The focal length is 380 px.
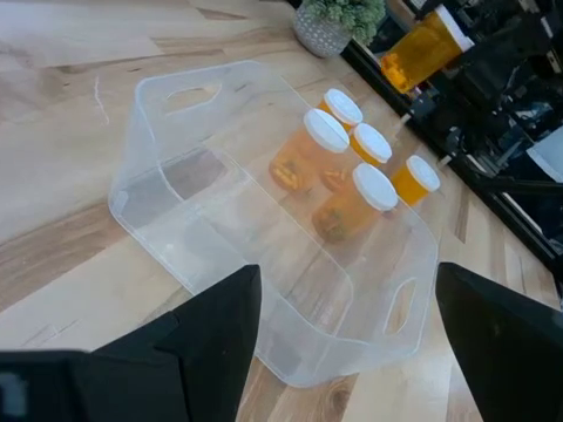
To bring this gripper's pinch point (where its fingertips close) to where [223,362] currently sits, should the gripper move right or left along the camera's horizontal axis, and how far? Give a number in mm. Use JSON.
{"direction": "left", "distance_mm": 32}

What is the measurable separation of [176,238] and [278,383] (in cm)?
10.4

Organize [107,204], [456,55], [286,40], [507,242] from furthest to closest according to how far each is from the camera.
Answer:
[507,242] → [286,40] → [456,55] → [107,204]

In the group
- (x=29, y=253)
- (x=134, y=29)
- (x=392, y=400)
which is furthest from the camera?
(x=134, y=29)

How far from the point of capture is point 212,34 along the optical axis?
445 mm

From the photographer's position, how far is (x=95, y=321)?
19.2cm

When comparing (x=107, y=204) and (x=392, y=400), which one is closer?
(x=107, y=204)

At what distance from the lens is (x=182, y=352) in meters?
0.062

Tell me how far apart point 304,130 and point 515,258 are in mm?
496

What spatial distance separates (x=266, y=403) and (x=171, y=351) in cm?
17.4

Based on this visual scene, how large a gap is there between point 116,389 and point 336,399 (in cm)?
22.5

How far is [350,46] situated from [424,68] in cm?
40.3

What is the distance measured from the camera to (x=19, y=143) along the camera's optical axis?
0.227 meters

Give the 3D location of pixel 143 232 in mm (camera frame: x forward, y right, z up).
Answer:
(231, -80, -13)

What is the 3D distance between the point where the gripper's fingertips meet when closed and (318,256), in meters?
0.209

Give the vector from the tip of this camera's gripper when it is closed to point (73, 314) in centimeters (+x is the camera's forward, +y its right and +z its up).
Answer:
(8.0, -11.9, -2.9)

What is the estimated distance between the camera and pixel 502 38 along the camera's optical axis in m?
0.299

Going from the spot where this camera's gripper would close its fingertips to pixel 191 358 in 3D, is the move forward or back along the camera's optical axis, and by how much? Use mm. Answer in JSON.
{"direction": "back", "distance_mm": 44}

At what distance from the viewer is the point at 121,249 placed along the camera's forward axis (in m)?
0.222

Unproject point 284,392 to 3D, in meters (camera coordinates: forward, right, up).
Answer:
(0.224, 0.002, -0.107)

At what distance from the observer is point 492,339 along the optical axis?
2.89 inches

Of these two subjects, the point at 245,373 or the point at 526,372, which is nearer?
the point at 526,372

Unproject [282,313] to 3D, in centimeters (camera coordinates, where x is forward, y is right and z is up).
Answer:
(19.8, 0.1, -5.3)

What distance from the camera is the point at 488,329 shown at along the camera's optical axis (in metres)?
0.075

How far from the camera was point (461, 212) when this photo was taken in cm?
58.1

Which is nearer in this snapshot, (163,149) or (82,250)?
(82,250)

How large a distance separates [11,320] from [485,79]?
2.177 feet
